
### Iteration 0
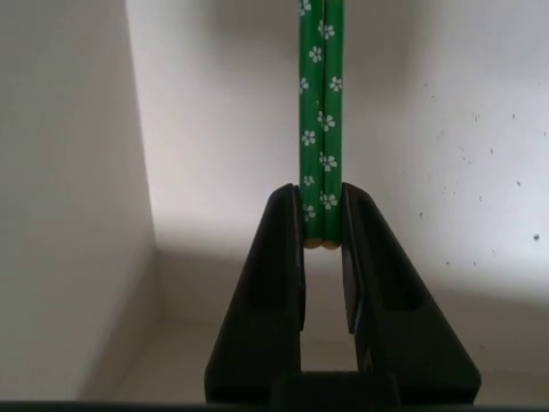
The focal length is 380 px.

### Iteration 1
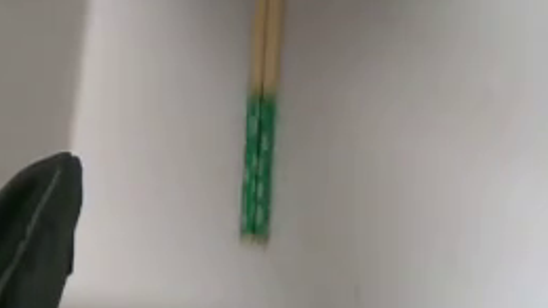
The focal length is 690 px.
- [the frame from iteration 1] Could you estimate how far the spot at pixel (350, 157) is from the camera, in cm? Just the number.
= 34.6
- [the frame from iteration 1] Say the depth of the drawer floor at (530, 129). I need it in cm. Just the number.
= 33.6
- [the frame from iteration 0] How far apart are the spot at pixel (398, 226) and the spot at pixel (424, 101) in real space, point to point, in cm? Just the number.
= 6.7
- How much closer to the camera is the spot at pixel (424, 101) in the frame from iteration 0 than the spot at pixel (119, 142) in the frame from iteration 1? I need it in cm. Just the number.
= 18.7
